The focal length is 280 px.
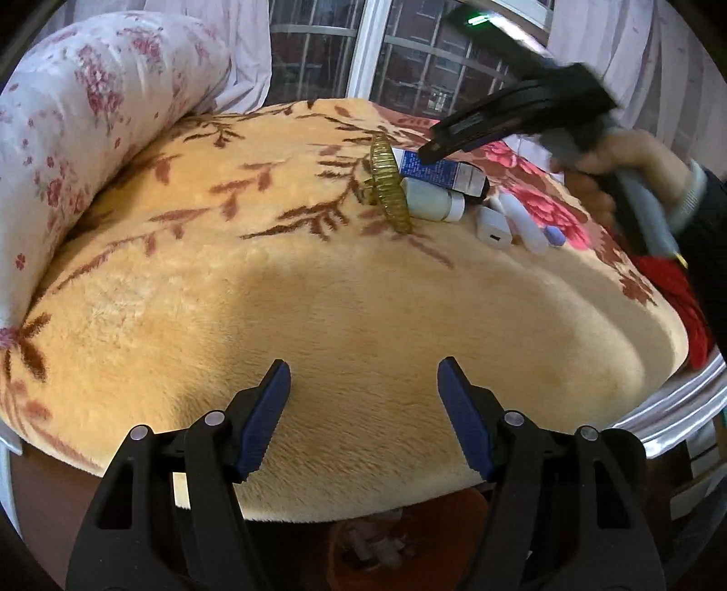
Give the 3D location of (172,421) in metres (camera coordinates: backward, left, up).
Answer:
(-0.093, 0.086, -0.056)

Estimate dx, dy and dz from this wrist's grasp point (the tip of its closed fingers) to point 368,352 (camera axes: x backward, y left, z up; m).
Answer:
(-0.010, -0.002, 0.006)

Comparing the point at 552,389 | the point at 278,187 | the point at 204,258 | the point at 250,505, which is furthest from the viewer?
the point at 278,187

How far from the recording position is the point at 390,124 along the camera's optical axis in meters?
0.52

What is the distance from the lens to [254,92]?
45.6cm

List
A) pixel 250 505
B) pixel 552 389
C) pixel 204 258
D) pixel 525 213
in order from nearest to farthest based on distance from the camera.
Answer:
pixel 250 505
pixel 552 389
pixel 204 258
pixel 525 213

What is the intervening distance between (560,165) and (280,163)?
0.948ft

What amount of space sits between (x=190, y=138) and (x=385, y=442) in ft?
1.45

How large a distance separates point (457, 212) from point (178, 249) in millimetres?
260

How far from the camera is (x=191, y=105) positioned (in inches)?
13.80

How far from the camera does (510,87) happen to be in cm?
11.1

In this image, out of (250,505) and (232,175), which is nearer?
(250,505)

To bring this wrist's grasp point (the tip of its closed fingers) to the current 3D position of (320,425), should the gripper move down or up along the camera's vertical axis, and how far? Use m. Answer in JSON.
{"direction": "down", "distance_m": 0.022}

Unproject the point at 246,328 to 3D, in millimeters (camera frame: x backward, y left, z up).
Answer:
(-133, 60, -17)

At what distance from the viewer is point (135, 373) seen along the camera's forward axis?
9.7 cm

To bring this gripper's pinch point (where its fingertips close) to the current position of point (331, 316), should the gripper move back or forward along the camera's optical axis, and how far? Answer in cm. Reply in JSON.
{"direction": "forward", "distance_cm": 2.1}

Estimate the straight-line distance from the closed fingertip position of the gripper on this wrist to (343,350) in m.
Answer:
0.01

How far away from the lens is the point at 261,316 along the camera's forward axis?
140 millimetres

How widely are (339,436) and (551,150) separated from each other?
0.703 ft

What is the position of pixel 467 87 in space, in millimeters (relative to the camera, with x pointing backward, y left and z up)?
(-612, -297, 608)

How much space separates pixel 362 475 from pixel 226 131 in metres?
0.50

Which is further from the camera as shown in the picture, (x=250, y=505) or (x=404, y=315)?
(x=404, y=315)

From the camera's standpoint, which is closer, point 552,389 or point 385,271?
point 552,389

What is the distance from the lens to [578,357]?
0.508ft

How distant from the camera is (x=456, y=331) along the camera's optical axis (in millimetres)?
157

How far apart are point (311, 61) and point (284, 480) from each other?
2.706 feet

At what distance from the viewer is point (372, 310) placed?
16.0 centimetres
